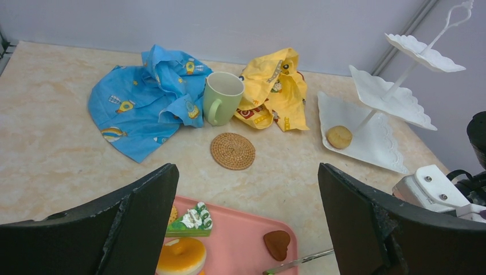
left/right distance from the fingertips to the pink plastic tray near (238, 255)
Answer in a sentence.
=> I need to move sideways to line up with the pink plastic tray, and the move is 13mm left.
how far is the brown heart cookie near (275, 238) off the gripper centerline, left or right? Answer in a sentence.
=> With respect to the gripper tips, the lateral displacement of the brown heart cookie near (275, 238) is 49mm right.
Would you say the round woven brown coaster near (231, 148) is left or right of the gripper? Answer in a sentence.
=> In this image, the round woven brown coaster sits on the gripper's left.
How far forward, along the gripper's axis, is the pink plastic tray from the tips of the jaws? Answer in a sentence.
=> Moving straight along its axis, the tool tip reaches the level of the pink plastic tray after 29mm.
Would moving the gripper 30mm in its pointing direction leave it still before the brown heart cookie near (275, 238)? (Y/N)
=> Y
